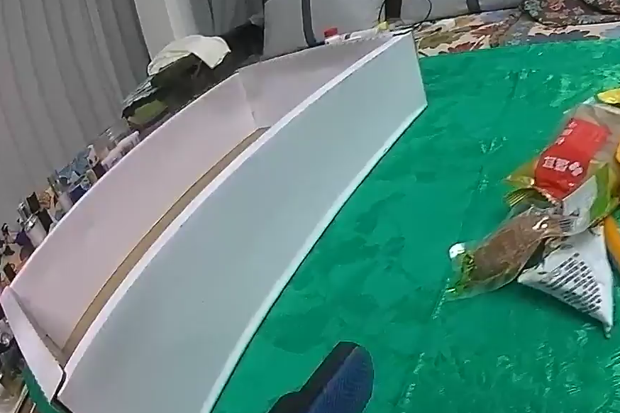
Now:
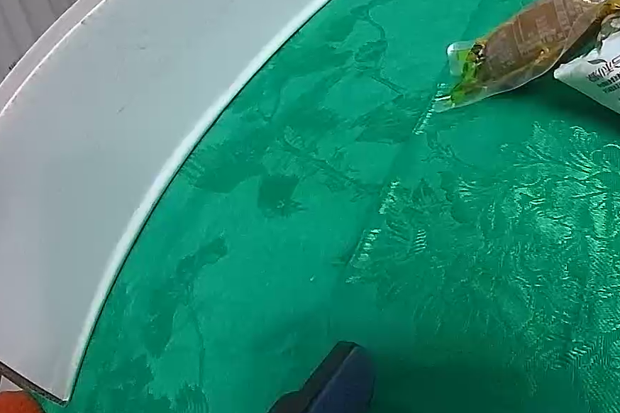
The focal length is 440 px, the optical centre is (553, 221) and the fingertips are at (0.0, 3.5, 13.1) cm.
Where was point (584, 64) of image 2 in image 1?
[535, 274]
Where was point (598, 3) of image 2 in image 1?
[541, 231]
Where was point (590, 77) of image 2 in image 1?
[539, 282]
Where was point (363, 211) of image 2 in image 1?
[402, 372]
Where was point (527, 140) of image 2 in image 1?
[505, 322]
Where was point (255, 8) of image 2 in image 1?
[300, 206]
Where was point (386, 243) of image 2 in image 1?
[420, 392]
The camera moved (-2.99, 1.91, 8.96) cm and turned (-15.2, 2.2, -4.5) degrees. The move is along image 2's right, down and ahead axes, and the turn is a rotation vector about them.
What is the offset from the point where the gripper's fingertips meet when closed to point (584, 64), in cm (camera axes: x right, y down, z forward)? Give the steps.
Same point in image 1: (535, 274)
Lens distortion: too large to triangulate
Estimated depth ≈ 14.7 cm
Right of the camera ≈ 1.1 cm
Down from the camera ≈ -5.5 cm
From the fingertips = (right, down, depth) - fingertips = (1.1, -5.5, 14.7) - (0.0, 3.5, 13.1) = (1.1, -9.0, 1.6) cm
Between the fingers? no
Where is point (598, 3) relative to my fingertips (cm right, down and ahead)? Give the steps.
Same point in image 1: (541, 231)
Lens distortion: too large to triangulate
Estimated depth ≈ 14.4 cm
Right of the camera ≈ 1.6 cm
Down from the camera ≈ -7.8 cm
From the fingertips = (right, down, depth) - fingertips = (1.6, -7.8, 14.4) - (0.0, 3.5, 13.1) = (1.6, -11.3, 1.3) cm
Between the fingers? no
